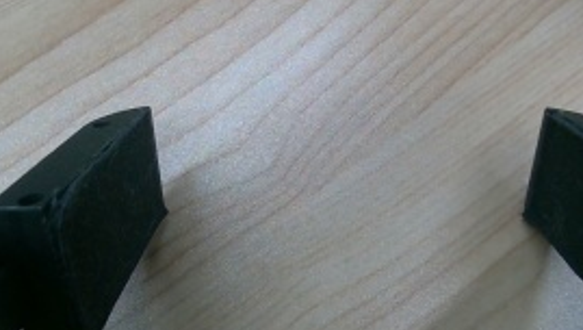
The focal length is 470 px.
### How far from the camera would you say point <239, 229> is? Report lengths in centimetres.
About 10.2 cm

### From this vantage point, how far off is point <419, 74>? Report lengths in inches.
About 4.5 in

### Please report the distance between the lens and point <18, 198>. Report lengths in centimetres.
About 6.3 cm

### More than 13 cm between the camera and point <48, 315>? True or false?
False

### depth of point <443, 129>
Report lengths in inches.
About 4.3 in

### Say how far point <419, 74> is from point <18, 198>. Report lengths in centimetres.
About 8.9 cm

